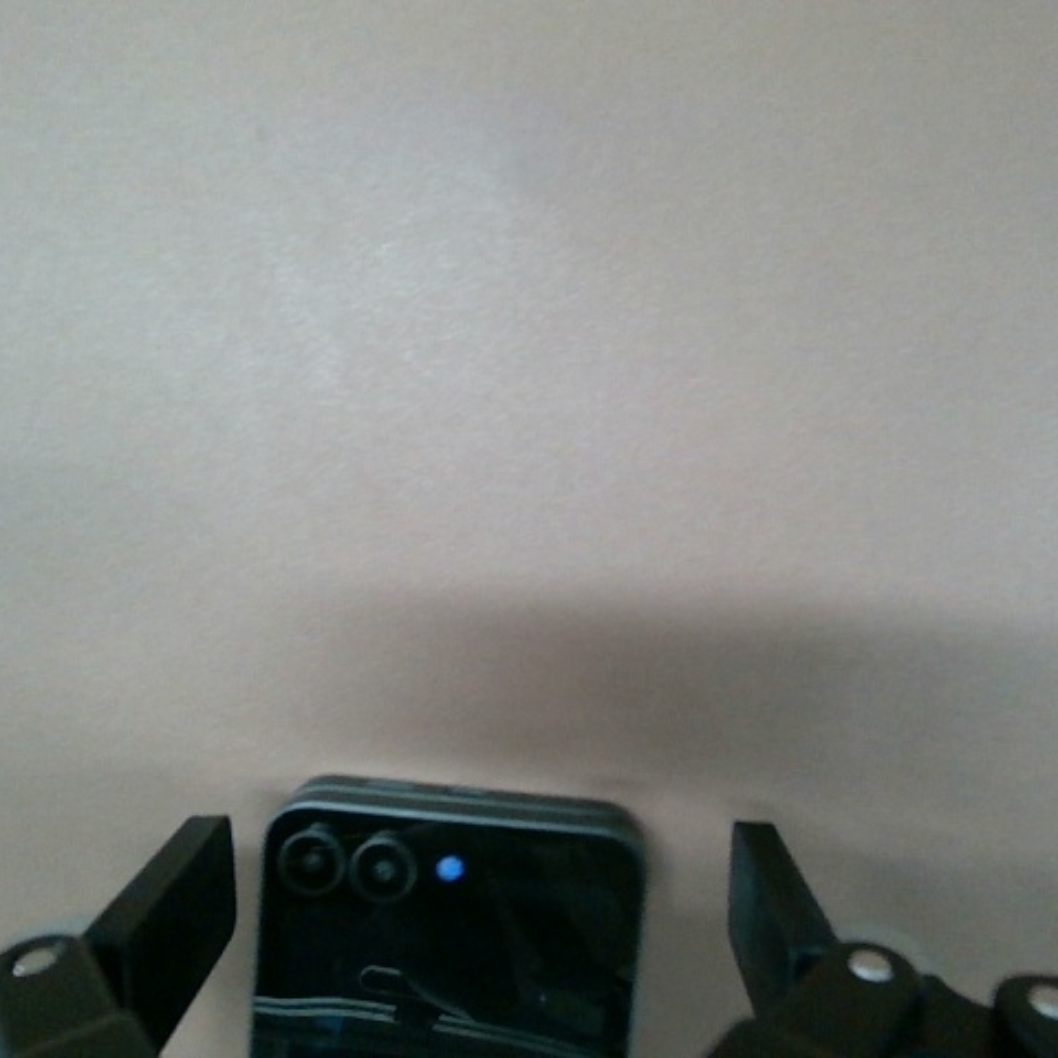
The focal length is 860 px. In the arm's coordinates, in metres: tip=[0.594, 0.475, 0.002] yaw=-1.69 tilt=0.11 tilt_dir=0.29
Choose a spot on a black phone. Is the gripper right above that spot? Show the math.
Black phone: at (448, 929)
Where the gripper would land: (489, 842)
Offset right in the picture ~ -0.007 m
Offset up in the picture ~ -0.013 m
Picture right, in the arm's axes = (cos(yaw), sin(yaw)) = (cos(-1.69), sin(-1.69)) = (-0.119, -0.993)
Picture up, in the arm's axes = (-sin(yaw), cos(yaw)) = (0.993, -0.119)
Move = offset right * picture right + offset up * picture up = -0.007 * (-0.119, -0.993) + (-0.013) * (0.993, -0.119) = (-0.012, 0.008) m
Target = tip + move = (0.594, 0.475) + (-0.012, 0.008) = (0.582, 0.483) m
Length of the move = sqrt((-0.012)**2 + 0.008**2) = 0.014 m
Lined up (within 0.02 m)? 0.014 < 0.02, so yes
